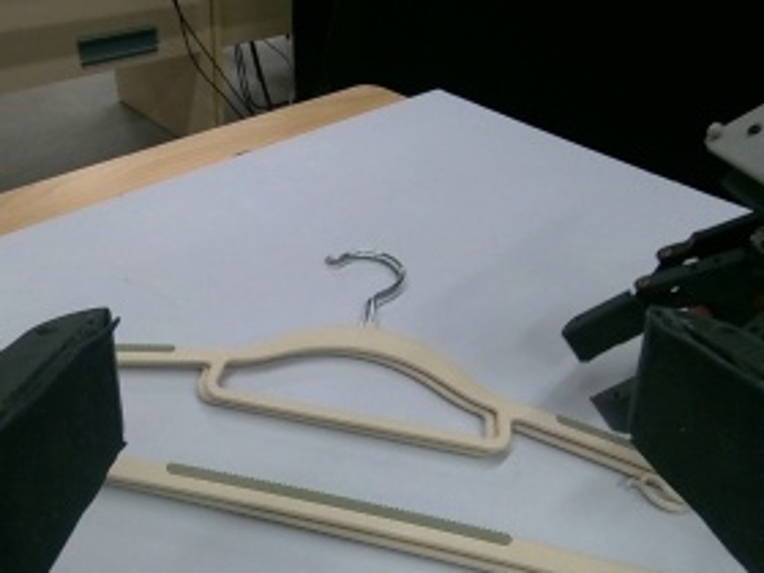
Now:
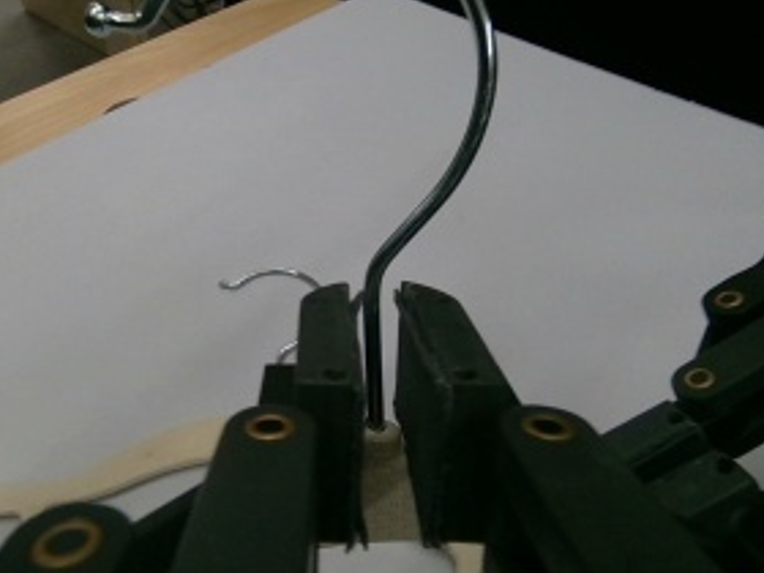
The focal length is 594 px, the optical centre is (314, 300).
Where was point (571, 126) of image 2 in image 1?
[580, 188]
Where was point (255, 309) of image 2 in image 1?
[352, 274]
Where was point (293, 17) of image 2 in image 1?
[371, 105]
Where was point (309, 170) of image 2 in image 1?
[388, 199]
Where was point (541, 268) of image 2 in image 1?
[552, 269]
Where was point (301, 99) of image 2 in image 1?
[381, 156]
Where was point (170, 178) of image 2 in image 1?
[290, 196]
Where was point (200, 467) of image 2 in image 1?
[318, 353]
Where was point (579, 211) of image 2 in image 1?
[582, 239]
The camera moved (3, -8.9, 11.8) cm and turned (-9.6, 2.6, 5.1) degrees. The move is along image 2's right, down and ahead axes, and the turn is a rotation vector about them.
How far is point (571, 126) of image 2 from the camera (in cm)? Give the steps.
Same point in image 1: (580, 188)
Lens distortion: small
With the camera's turn undone = (580, 188) rotated by (9.6, -2.6, -5.1) degrees = (545, 61)
Disparity in y = 61 - 126 = -65 px
Pixels from centre = 61 - 300 = -239 px
Depth = (focal length * move down - pixels from centre * move ahead) / disparity = (594 * (-8.9) - (-239) * 11.8) / (-65) = (-5286.6 - (-2820.2)) / (-65) = -2466.4 / (-65) = 37.9 cm
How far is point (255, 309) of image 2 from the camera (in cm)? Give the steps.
Same point in image 1: (352, 274)
Lens distortion: small
With the camera's turn undone = (352, 274) rotated by (9.6, -2.6, -5.1) degrees = (319, 171)
Disparity in y = 171 - 309 = -138 px
Pixels from centre = 171 - 300 = -129 px
Depth = (focal length * move down - pixels from centre * move ahead) / disparity = (594 * (-8.9) - (-129) * 11.8) / (-138) = (-5286.6 - (-1522.2)) / (-138) = -3764.4 / (-138) = 27.3 cm
